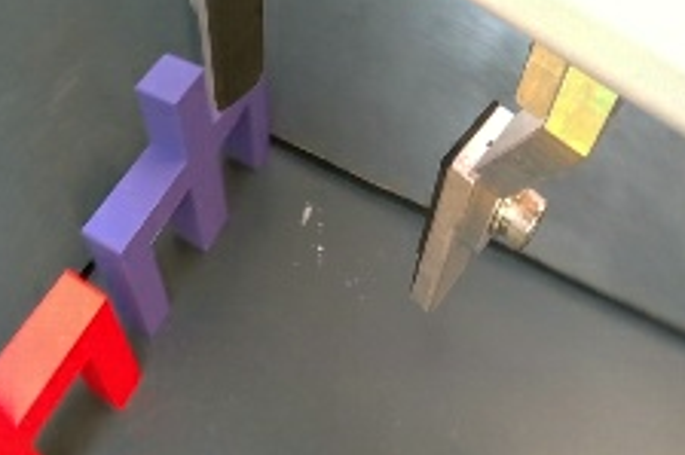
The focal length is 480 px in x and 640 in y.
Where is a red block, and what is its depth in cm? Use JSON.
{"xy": [74, 328], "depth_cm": 24.6}
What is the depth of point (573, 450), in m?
0.28
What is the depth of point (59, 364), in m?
0.24
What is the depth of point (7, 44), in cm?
32.0
